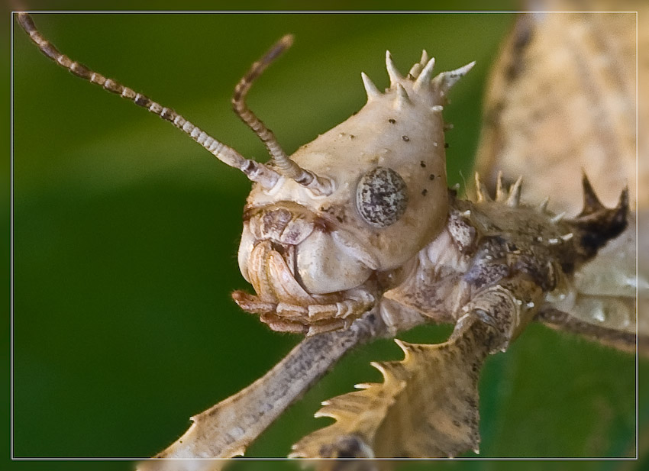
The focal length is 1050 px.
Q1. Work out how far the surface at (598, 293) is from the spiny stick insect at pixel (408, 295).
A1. 0.012 m.

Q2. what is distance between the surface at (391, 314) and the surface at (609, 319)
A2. 0.013 m.

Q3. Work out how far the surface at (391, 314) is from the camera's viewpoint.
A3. 0.054 m.

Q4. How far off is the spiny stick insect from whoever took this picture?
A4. 0.051 m.

